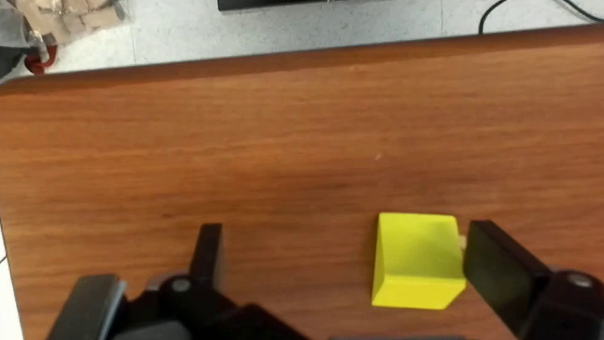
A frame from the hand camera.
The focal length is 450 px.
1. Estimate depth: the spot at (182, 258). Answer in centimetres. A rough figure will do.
About 18 centimeters.
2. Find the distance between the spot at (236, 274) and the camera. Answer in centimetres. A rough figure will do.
About 19 centimeters.
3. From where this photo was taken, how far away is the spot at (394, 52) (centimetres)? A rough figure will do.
About 17 centimeters.
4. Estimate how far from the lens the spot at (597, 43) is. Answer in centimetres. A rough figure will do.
About 17 centimeters.
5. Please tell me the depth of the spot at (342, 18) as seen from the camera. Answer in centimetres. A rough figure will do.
About 90 centimeters.
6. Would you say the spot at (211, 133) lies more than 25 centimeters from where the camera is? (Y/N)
N.
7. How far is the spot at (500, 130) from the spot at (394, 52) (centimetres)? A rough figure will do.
About 5 centimeters.
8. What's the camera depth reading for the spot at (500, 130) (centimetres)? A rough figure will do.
About 18 centimeters.
